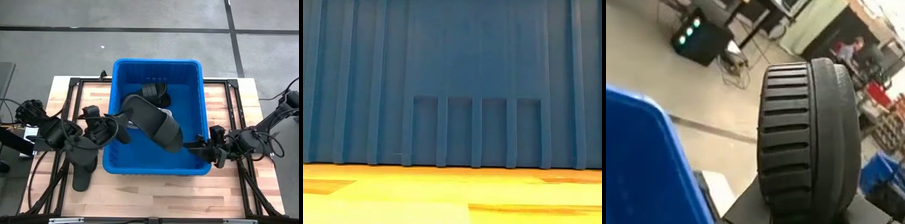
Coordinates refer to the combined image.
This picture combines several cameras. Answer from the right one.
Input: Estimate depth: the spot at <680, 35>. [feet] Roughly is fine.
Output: Somewhere near 12ft.
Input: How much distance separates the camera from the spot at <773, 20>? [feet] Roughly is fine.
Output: Close to 16ft.
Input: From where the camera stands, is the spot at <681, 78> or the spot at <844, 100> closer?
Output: It's the spot at <844, 100>.
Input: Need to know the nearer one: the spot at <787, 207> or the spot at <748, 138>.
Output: The spot at <787, 207>, by the look of it.
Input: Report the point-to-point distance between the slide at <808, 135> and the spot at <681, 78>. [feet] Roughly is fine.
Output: The distance is about 11ft.
